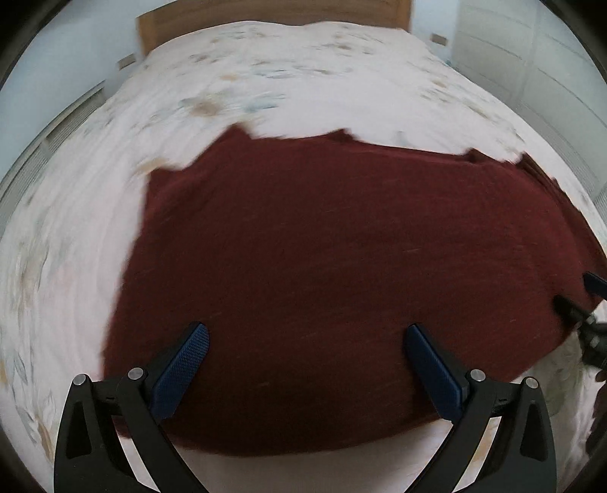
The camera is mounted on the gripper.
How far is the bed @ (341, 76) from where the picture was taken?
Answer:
The depth is 0.378 m.
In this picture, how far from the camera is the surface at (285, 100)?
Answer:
Estimated at 0.288 m.
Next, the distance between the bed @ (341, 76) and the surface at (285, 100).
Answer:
Close to 0.200 m.
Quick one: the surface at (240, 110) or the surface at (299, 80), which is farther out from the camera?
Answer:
The surface at (299, 80) sits farther back.
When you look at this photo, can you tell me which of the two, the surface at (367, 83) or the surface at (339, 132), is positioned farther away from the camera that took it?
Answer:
The surface at (367, 83) is the farther one.
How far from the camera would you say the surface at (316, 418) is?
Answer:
Close to 0.089 m.
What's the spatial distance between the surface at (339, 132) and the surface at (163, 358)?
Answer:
It comes to 0.218 m.
